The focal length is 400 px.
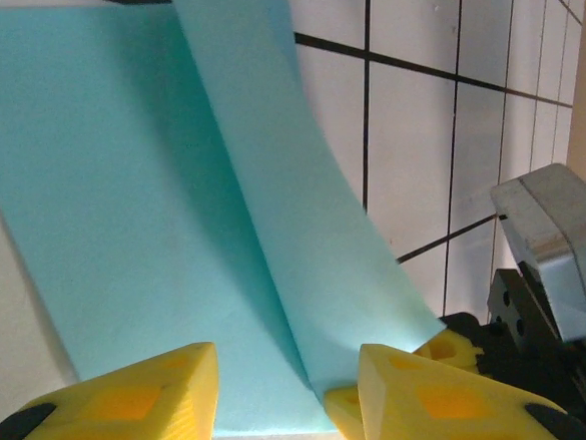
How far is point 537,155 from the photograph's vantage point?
419mm

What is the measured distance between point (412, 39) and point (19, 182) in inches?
7.22

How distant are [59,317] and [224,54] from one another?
8.3 cm

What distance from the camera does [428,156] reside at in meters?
0.226

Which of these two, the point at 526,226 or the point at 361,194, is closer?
the point at 526,226

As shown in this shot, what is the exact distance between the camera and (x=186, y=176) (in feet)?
0.370

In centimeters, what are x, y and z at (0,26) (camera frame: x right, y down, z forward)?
(-5.9, -3.9, 7.7)

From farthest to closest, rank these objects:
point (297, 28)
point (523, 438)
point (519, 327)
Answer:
1. point (519, 327)
2. point (297, 28)
3. point (523, 438)

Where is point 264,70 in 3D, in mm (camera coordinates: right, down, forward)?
(-9, -48, 127)

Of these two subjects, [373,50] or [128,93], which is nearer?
[128,93]

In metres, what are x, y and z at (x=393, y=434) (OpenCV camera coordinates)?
(0.017, 0.037, 0.070)

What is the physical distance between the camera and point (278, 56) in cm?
13.1

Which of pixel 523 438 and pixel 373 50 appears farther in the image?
pixel 373 50

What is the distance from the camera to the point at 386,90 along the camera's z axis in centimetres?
18.6

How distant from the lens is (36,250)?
86 mm

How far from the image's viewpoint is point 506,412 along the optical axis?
6.3cm

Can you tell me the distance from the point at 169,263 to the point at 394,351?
2.55 inches

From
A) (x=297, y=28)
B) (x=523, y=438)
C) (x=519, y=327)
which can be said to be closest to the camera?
(x=523, y=438)

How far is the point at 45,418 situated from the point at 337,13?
155mm

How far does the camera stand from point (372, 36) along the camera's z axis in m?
0.172

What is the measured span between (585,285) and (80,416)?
0.120 meters

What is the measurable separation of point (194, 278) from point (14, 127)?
0.199ft

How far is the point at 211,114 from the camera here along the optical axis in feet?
0.382
